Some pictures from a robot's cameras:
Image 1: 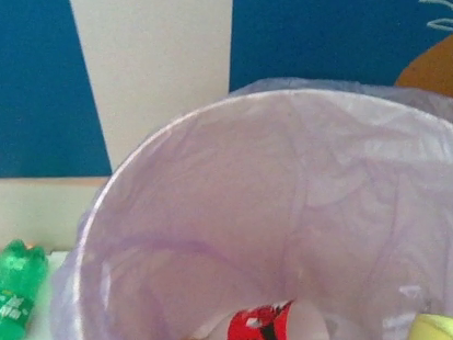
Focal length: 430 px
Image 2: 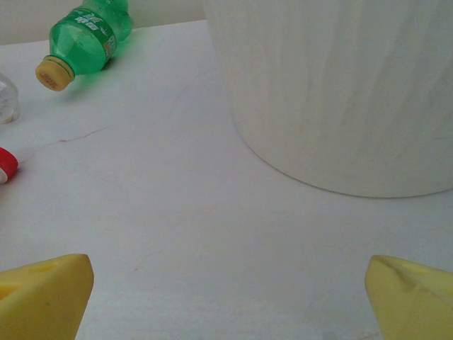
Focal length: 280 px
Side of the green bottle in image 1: left.
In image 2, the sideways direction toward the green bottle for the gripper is left.
